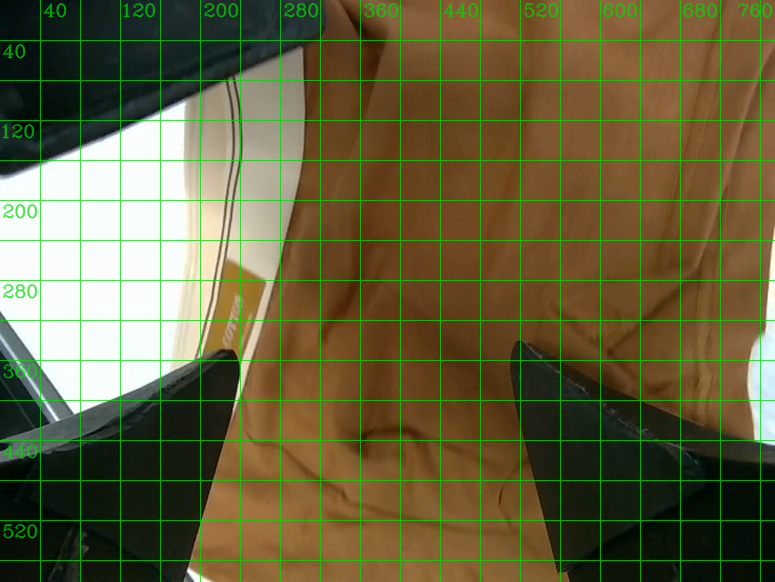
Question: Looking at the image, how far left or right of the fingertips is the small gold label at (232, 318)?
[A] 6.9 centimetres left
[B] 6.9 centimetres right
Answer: [A]

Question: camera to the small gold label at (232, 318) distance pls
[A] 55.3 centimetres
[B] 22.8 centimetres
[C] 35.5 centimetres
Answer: [B]

